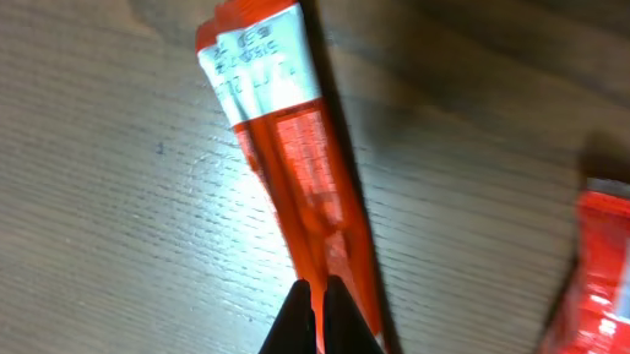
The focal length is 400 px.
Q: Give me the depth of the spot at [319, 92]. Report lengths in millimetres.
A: about 113 millimetres
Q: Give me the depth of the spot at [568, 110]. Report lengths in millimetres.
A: about 110 millimetres
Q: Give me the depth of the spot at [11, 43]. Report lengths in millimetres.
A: about 130 millimetres
